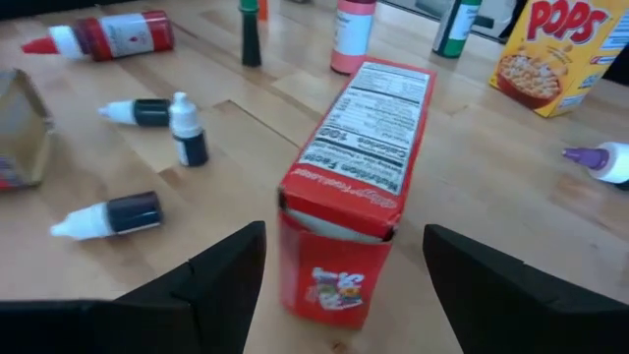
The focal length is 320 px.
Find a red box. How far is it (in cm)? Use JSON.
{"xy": [344, 186], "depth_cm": 10.5}
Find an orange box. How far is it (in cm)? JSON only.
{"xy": [568, 39], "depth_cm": 26.0}
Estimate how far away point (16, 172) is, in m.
0.172
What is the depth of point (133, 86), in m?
0.275
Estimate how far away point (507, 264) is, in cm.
7.4
